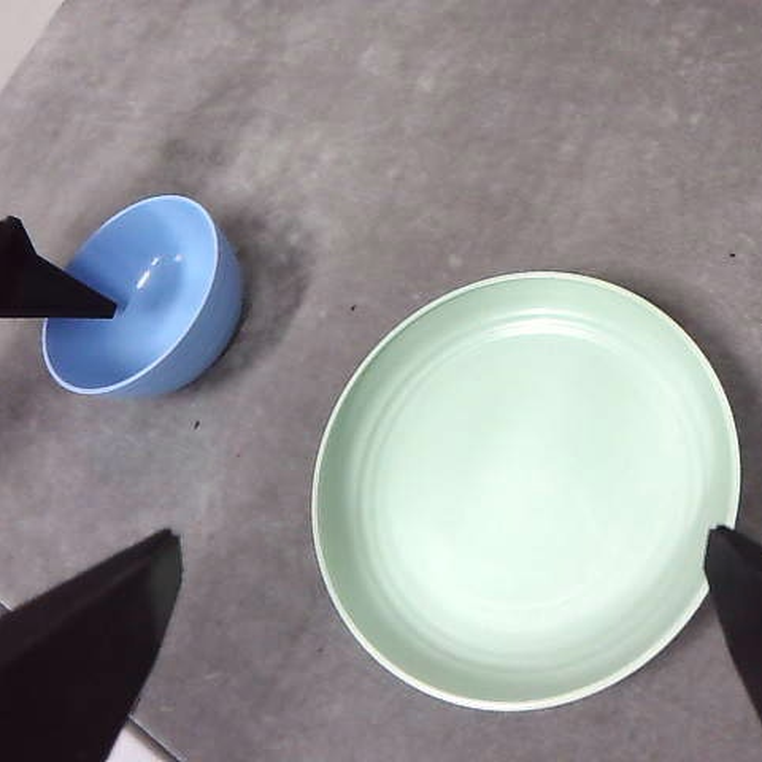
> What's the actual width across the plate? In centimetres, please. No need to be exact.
19 centimeters
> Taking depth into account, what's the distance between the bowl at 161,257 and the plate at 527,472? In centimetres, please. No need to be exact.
30 centimeters
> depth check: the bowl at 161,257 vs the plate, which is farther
the bowl
